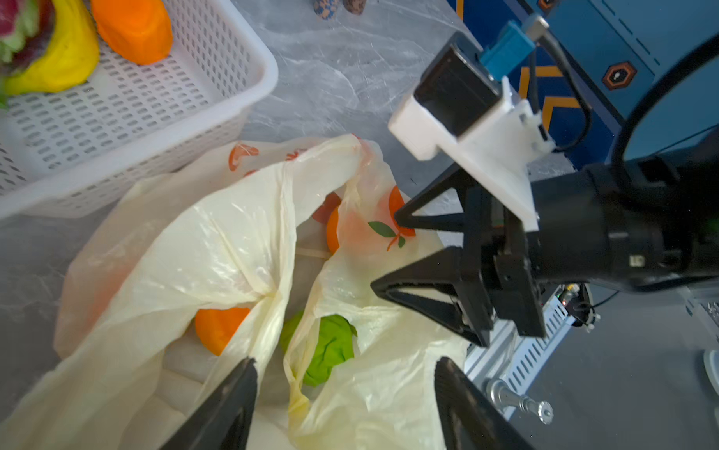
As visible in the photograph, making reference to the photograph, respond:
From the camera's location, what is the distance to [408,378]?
21.6 cm

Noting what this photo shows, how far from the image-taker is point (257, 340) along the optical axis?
0.136m

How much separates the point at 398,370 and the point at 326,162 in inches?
6.66

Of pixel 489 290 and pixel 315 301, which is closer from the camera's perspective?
pixel 489 290

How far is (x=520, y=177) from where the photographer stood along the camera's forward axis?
14.2 centimetres

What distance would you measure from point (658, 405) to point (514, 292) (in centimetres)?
53.3

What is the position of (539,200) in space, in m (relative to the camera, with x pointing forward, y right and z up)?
(0.149, 0.099, 0.013)

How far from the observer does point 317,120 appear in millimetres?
382

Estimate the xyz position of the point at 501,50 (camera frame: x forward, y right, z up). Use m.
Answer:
(0.112, 0.059, 0.068)

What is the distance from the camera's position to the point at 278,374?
260 millimetres

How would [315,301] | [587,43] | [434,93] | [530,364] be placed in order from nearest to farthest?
1. [434,93]
2. [315,301]
3. [530,364]
4. [587,43]

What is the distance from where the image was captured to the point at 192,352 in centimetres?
24.0

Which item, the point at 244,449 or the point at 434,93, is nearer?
the point at 244,449

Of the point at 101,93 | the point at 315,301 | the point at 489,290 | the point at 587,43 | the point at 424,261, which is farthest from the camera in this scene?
the point at 587,43

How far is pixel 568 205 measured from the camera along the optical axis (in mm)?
141

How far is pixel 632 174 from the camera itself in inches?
5.21

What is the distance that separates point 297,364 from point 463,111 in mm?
197

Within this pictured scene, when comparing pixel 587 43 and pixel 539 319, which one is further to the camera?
pixel 587 43

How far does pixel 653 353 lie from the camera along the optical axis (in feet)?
1.514

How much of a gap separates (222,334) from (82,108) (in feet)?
0.937

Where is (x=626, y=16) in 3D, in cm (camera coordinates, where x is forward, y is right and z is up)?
(48.0, 46.6, 34.1)

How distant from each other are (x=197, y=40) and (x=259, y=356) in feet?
1.137

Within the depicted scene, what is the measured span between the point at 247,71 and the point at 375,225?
0.674 feet
